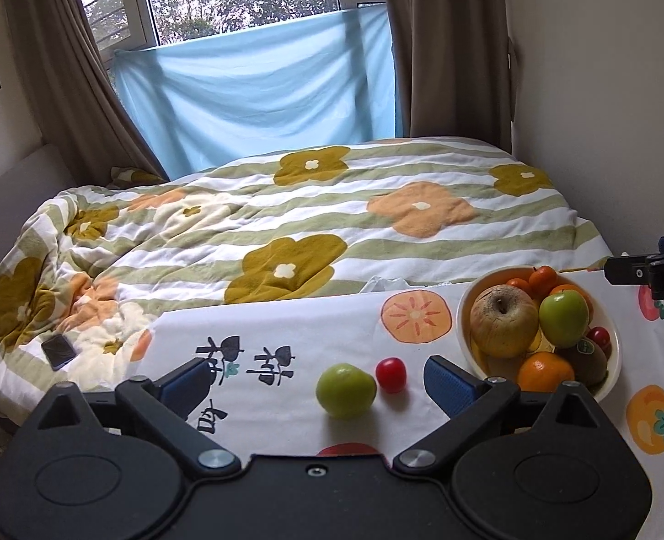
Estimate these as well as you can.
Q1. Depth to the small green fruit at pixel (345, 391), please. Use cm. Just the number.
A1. 28.1

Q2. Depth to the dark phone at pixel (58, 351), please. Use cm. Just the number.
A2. 65.7

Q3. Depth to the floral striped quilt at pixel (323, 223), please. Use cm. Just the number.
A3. 90.6

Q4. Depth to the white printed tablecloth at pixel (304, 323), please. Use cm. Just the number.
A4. 40.5

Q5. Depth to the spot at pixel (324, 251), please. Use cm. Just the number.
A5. 81.1

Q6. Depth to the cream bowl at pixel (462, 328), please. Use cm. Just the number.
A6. 32.6

